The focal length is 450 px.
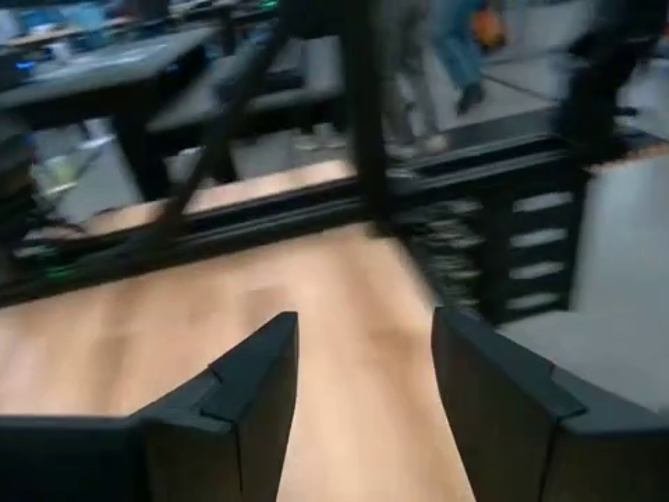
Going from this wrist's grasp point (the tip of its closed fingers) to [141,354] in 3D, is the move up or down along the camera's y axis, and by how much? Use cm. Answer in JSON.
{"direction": "down", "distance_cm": 5.9}

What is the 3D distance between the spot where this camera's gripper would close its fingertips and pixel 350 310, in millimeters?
239

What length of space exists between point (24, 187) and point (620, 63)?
571 mm

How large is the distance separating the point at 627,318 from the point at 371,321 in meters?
1.463

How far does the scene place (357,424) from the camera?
10.22 inches

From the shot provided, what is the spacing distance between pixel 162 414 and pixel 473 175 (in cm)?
44.7

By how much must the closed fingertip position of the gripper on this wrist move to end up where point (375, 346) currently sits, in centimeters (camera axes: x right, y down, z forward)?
(2.0, 4.5, 20.1)

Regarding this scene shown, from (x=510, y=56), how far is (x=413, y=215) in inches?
170.97

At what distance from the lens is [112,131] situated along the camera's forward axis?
0.744 meters

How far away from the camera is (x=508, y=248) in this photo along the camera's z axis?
0.498 meters

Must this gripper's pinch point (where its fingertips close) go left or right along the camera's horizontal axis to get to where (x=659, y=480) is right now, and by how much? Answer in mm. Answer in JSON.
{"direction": "right", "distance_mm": 23}

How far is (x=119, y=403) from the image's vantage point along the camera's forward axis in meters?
0.302

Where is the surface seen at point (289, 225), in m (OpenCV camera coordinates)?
(-0.045, -0.026, 0.450)

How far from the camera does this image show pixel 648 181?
217.4 centimetres

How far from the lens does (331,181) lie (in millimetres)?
493

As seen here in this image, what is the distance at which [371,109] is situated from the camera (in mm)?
400

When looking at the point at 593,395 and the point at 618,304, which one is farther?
the point at 618,304

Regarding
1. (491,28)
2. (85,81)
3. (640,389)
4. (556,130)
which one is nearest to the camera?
(556,130)

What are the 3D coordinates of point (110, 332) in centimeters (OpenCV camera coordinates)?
(-18.7, 6.8, 37.1)

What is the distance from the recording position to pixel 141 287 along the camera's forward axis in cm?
42.2

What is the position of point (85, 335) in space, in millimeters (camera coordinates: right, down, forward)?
(-209, 71, 373)

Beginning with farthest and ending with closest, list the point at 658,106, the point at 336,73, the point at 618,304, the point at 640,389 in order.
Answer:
the point at 658,106 → the point at 618,304 → the point at 640,389 → the point at 336,73

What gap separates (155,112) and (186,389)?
786 millimetres

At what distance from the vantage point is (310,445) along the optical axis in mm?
253

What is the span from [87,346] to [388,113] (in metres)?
0.323

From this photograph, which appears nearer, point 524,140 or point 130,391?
point 130,391
